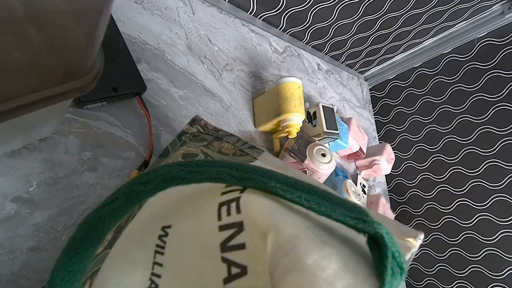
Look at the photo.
**Question:** gripper aperture needed for the yellow sharpener, in inches? Digits only.
**Answer:** 3.5

**Question:** Roughly how far is the yellow sharpener near column 279, row 109 from the pink box near column 376, row 165 in the actual scene, in inches? Digits only.
**Answer:** 13.3

